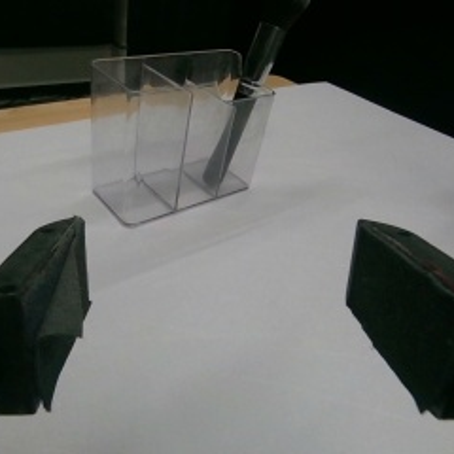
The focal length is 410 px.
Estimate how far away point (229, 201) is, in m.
0.346
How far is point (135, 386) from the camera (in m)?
0.201
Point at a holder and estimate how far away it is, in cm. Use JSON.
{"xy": [178, 127], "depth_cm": 27.0}
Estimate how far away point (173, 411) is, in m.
0.193
